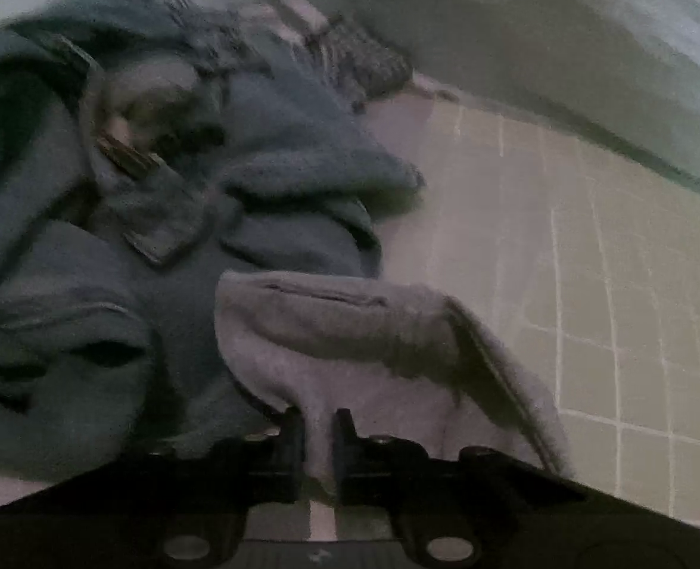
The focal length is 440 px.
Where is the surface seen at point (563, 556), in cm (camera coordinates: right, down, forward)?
(3.3, 4.0, 5.2)

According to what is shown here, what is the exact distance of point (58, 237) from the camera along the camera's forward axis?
0.15m

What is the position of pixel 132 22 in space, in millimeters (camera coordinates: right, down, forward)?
(-121, -153, 203)

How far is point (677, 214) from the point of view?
260mm

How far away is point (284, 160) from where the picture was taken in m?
0.21

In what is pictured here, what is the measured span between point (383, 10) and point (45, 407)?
0.36 m

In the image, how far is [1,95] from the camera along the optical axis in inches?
5.67

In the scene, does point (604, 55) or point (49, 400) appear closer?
point (49, 400)

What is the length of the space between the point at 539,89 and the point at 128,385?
35.8cm

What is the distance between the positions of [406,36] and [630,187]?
0.704 feet

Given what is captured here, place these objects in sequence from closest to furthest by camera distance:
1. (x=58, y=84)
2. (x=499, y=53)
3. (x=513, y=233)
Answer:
1. (x=58, y=84)
2. (x=513, y=233)
3. (x=499, y=53)

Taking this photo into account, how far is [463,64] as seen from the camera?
33.3 centimetres

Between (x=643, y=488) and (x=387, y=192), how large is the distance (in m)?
0.20

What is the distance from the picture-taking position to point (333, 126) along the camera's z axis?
0.24 m

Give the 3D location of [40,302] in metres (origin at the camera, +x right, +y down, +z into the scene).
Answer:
(-0.109, 0.005, 0.131)

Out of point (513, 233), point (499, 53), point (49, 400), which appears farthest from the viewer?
point (499, 53)

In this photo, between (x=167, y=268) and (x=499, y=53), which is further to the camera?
(x=499, y=53)

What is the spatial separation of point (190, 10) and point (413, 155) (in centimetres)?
17.2

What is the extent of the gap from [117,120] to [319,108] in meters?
0.12

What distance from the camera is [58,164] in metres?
0.17

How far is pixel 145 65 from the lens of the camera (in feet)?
0.68

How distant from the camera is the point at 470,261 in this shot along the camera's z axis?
0.21 meters

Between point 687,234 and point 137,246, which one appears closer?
point 137,246
